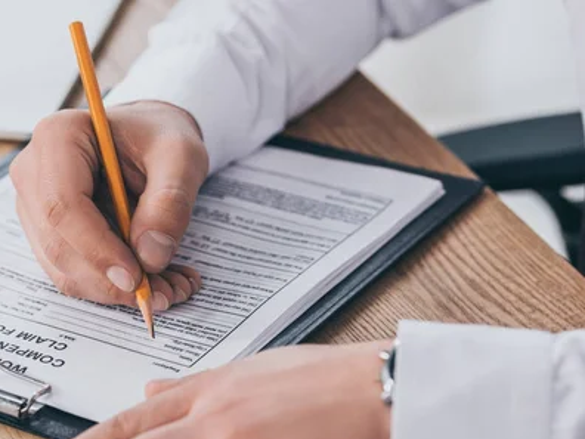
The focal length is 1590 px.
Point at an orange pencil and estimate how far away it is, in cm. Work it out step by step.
Location: (108, 158)
Opposite edges: (76, 22), (152, 336)
Apparent span = sqrt((152 - 76)**2 + (336 - 22)**2) = 323 px
True span ~ 17.2 cm
Distance from the camera = focal length * true span / apparent span = 1590 * 17.2 / 323 = 84.7 cm
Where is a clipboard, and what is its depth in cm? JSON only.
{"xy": [37, 390], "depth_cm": 77.1}
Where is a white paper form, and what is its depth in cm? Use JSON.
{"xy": [108, 348], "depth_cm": 80.5}
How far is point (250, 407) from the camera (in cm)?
72.4
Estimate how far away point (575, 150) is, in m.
1.016
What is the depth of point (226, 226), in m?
0.897
